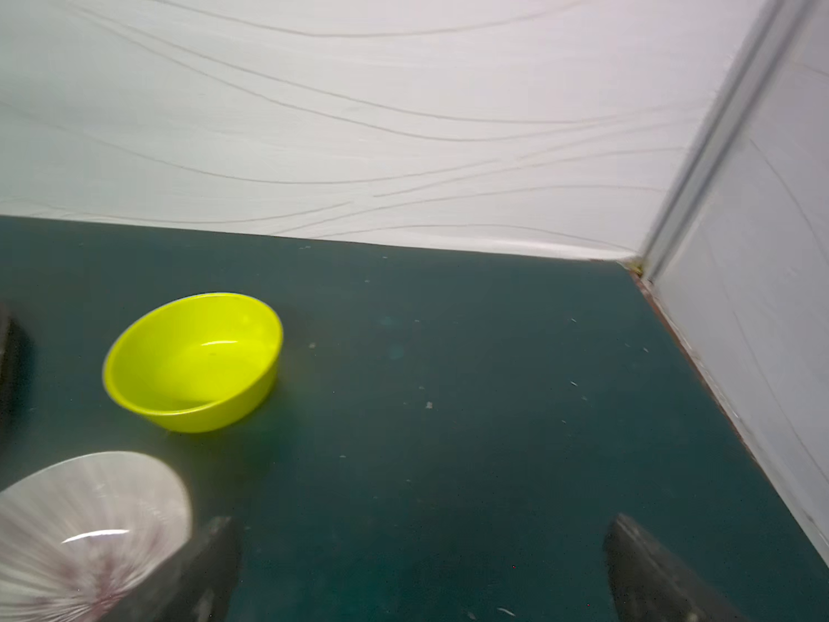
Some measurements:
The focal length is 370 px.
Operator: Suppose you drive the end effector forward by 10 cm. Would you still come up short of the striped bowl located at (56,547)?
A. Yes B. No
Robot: B.
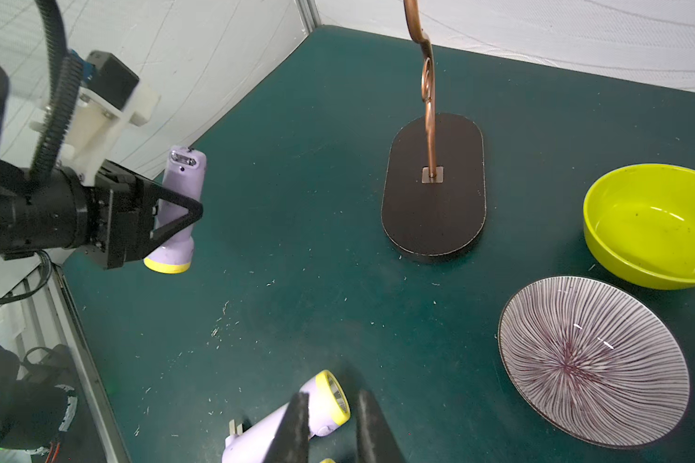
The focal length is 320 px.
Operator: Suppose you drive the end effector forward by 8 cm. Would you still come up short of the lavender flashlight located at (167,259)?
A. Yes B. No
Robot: A.
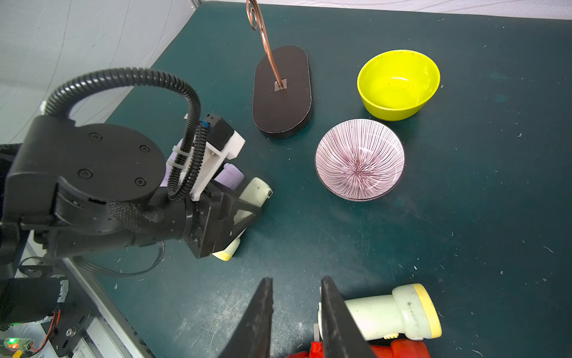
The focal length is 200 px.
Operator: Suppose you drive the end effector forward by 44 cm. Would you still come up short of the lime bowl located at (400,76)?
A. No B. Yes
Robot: A.
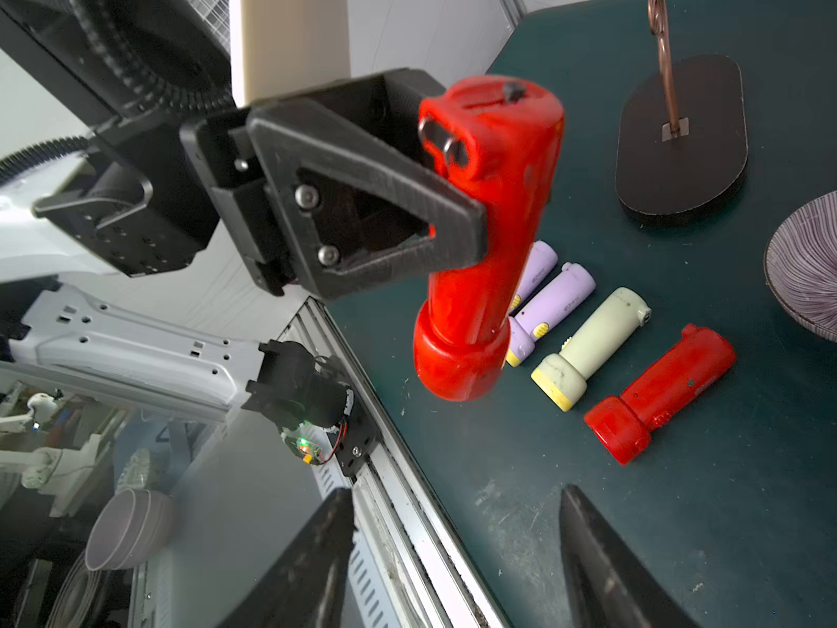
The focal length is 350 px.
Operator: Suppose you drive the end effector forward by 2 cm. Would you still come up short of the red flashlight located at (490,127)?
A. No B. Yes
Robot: B.
